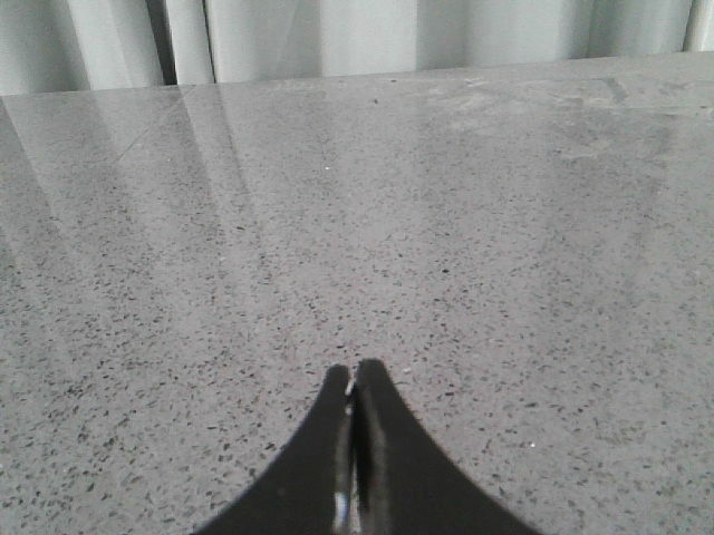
Operator: Which of the point at <351, 482> and the point at <431, 227> is the camera farther from?
Robot: The point at <431, 227>.
Operator: If I'm looking through this camera, how far away is the point at <526, 224>? Round it. Write numbers in words.
Robot: Twelve inches.
Operator: If I'm looking through this camera, how far away is the point at <285, 205>? Round it. Write numbers in words.
Robot: Fourteen inches.
Operator: So how far away from us is the point at <403, 486> in this picture? Round it. Write numbers in words.
Robot: Three inches.
Operator: What's the camera's distance to the point at <597, 463>? Round it. Write numbers in words.
Robot: Seven inches.
Operator: For the log: distance between the point at <351, 482> and the point at <431, 227>? Round it. Write numbers in words.
Robot: Ten inches.
